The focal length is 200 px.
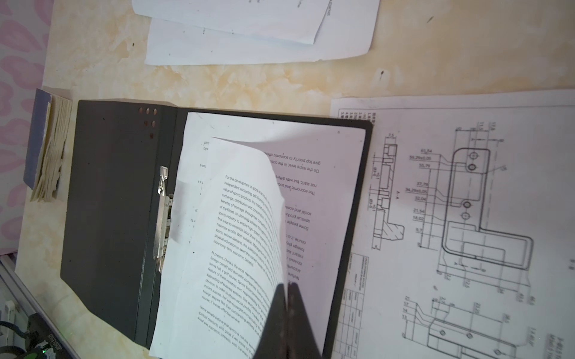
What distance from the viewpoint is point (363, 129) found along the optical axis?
16.7 cm

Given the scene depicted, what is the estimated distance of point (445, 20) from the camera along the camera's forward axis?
0.149 metres

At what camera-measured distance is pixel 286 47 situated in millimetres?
199

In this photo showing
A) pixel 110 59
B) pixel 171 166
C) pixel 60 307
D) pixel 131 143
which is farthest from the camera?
pixel 60 307

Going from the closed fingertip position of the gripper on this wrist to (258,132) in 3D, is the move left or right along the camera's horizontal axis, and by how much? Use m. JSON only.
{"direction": "left", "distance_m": 0.026}

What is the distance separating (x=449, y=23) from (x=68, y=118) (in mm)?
561

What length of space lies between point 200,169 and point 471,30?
0.864 ft

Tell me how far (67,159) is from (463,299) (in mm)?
584

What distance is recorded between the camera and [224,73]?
0.752ft

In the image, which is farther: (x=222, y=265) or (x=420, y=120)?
(x=222, y=265)

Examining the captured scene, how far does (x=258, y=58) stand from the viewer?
0.693 feet

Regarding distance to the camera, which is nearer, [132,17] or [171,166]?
[171,166]

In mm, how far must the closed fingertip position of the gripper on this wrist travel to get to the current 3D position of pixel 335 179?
105

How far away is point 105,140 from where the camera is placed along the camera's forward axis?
311 millimetres

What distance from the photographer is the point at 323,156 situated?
17.9cm

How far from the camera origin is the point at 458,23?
0.146 metres

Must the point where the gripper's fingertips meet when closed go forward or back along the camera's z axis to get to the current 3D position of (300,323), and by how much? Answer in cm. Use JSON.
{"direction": "back", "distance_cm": 2.6}

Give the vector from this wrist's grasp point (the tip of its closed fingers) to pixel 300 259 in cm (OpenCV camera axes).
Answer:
(1.5, 1.9, 9.1)

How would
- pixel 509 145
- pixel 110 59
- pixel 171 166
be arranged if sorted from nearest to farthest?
pixel 509 145 < pixel 171 166 < pixel 110 59

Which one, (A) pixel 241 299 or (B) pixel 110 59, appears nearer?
(A) pixel 241 299

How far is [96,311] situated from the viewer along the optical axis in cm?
30.9

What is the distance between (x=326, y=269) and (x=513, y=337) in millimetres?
125

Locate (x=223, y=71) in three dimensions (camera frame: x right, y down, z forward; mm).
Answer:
(-70, -116, 230)

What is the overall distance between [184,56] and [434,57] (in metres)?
0.267

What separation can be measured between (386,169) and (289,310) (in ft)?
0.428

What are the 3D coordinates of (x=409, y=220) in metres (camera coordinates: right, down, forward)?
(0.096, 0.029, 0.155)

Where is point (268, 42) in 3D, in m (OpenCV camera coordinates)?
(-0.017, -0.132, 0.207)
